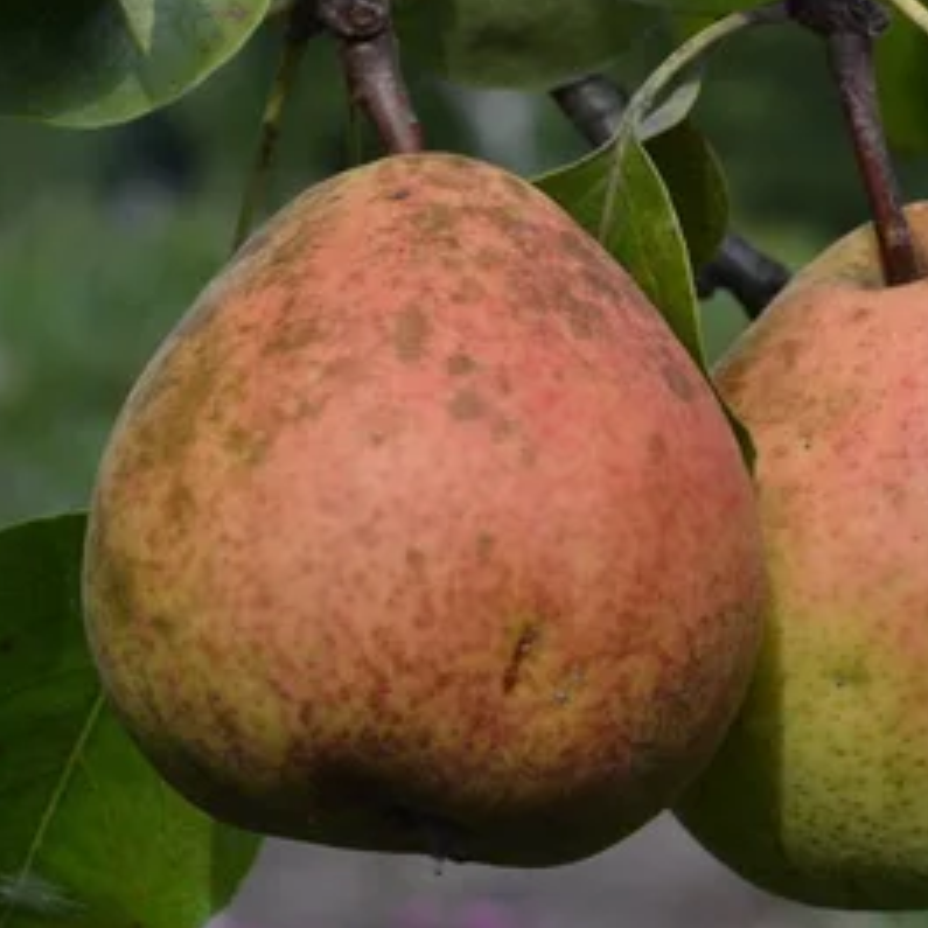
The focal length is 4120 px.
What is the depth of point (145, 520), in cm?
47.1
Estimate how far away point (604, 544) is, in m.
0.468
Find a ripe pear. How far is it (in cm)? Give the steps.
Location: (428, 534)
Edges: (330, 183), (513, 863)
Size in pixels = √((513 - 330)² + (863 - 183)²) = 704 px
Real size ≈ 8.0 cm
Depth = focal length · real size / size in pixels = 4120 · 8.0 / 704 = 46.8 cm
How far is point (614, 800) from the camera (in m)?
0.476
